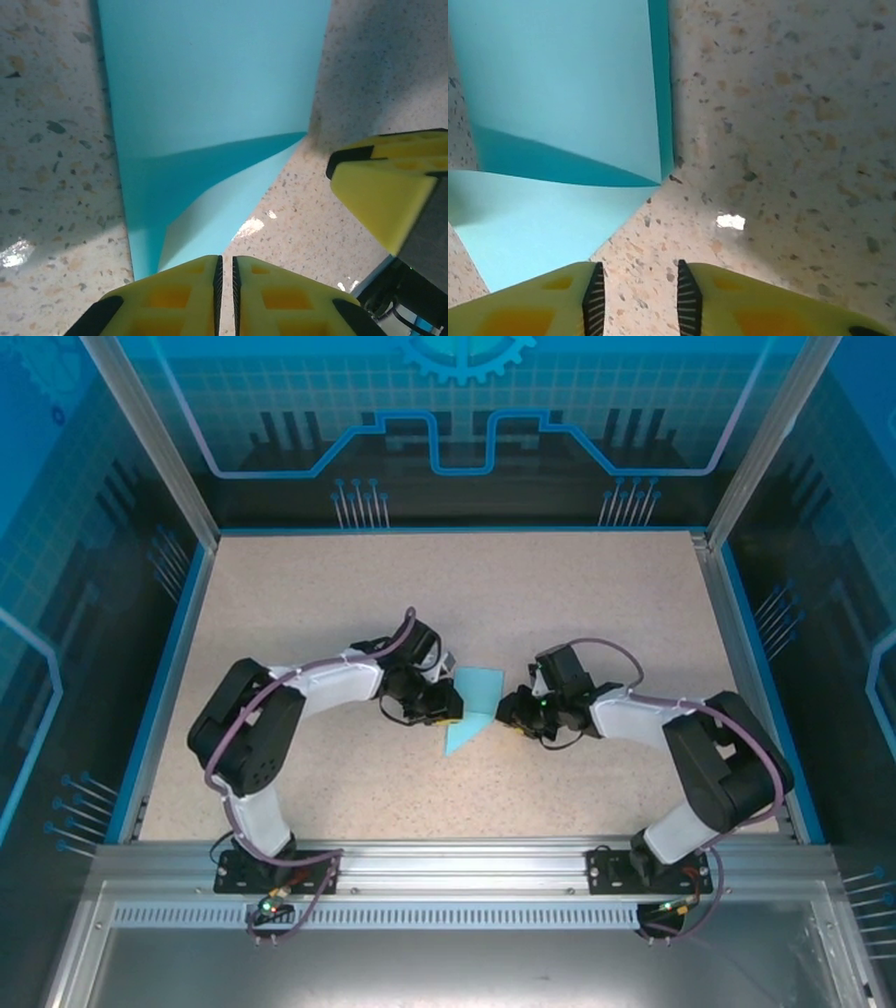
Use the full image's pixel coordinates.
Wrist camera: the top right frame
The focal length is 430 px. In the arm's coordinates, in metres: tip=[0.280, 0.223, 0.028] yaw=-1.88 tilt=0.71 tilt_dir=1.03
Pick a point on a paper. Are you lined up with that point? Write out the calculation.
Paper: at (546, 22)
Spot straight below the gripper: (696, 239)
Offset right in the image ≈ -0.048 m
Offset up in the image ≈ 0.052 m
Image right, in the arm's axes = (cos(yaw), sin(yaw)) = (cos(-1.88), sin(-1.88)) = (-0.304, -0.953)
Image up, in the arm's axes = (-sin(yaw), cos(yaw)) = (0.953, -0.304)
Move = offset right × image right + offset up × image up = -0.048 × (-0.304, -0.953) + 0.052 × (0.953, -0.304) = (0.064, 0.030) m
New position = tip + move = (0.280, 0.223) + (0.064, 0.030) = (0.344, 0.253) m
Length of the move = √(0.064² + 0.030²) = 0.071 m
Lined up (within 0.02 m)? 0.071 ≥ 0.02, so no
